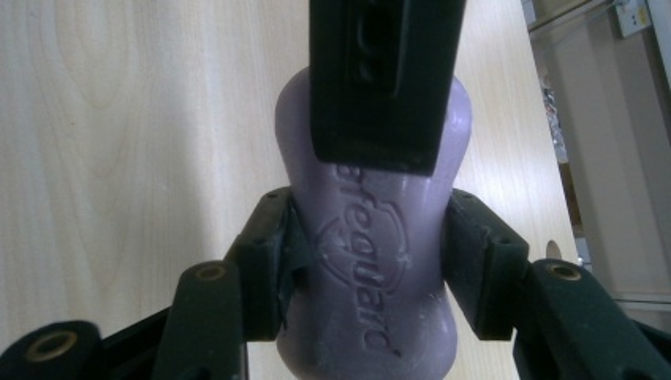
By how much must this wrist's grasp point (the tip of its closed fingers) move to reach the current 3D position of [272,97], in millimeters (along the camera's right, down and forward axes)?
(-45, -61, 91)

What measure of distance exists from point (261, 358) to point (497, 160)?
1.013ft

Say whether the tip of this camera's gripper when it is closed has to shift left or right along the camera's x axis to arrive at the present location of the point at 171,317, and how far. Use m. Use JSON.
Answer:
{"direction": "left", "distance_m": 0.035}

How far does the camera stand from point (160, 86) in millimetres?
165

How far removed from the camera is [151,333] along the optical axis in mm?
63

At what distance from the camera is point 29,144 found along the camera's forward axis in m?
0.132

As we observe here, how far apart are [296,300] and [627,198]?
7.096ft

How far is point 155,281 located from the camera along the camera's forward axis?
15.0cm

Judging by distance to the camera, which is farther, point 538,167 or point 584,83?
point 584,83

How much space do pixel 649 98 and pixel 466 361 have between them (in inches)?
84.08

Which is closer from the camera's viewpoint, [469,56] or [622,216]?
[469,56]

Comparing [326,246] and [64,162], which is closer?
[326,246]

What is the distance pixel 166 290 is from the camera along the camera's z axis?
5.99 inches

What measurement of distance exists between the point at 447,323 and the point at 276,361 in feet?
0.422

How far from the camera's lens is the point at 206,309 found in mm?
57

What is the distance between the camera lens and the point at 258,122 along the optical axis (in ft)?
0.637

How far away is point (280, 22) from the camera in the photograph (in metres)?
0.216

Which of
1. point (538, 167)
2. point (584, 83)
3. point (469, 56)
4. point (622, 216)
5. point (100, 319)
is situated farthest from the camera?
point (584, 83)

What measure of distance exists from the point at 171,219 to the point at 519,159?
386 millimetres

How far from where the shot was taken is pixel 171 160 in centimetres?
16.2

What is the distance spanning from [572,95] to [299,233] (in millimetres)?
2522

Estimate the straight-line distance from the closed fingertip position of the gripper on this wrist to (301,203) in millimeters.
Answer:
40

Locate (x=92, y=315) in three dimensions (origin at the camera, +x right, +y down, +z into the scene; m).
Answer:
(-0.096, 0.050, 0.135)

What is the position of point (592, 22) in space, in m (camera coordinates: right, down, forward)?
(1.548, -1.002, 2.051)

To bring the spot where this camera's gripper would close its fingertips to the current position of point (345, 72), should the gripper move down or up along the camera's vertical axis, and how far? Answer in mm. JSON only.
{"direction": "up", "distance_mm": 23}

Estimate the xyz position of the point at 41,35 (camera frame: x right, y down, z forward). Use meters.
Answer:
(-0.120, -0.063, 0.140)

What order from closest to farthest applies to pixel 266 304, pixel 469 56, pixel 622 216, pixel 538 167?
pixel 266 304 < pixel 469 56 < pixel 538 167 < pixel 622 216
